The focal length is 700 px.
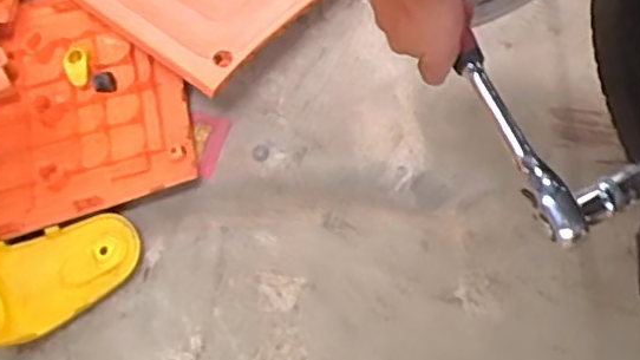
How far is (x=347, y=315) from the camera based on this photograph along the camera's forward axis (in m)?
0.66

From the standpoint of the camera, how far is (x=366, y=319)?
2.159ft

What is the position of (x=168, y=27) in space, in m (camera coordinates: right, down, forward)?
(-0.150, -0.157, 0.740)

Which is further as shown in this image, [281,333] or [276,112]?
[276,112]

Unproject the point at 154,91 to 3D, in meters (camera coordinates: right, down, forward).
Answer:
(-0.168, -0.094, 0.761)

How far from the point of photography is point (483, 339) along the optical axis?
62.8 cm

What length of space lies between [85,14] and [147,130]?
0.494 feet

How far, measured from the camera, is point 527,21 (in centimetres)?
72.7

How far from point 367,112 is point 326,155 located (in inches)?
2.46

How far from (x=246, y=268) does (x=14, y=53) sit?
34.1 centimetres

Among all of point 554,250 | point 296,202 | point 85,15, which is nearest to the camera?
point 554,250

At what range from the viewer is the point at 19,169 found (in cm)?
75.2

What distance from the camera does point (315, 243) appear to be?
0.69 meters

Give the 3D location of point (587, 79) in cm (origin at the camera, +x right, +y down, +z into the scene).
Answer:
(28.0, -10.5, 68.9)

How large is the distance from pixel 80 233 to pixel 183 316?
0.13 metres

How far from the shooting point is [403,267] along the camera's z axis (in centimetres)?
66.8

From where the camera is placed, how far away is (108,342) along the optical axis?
700 millimetres

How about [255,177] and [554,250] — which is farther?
[255,177]

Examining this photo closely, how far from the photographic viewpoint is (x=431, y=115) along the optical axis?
707 millimetres

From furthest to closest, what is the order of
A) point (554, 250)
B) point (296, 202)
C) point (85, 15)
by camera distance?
1. point (85, 15)
2. point (296, 202)
3. point (554, 250)

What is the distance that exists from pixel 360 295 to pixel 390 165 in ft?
0.43

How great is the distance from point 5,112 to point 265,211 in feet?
0.96

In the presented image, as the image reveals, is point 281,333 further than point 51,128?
No
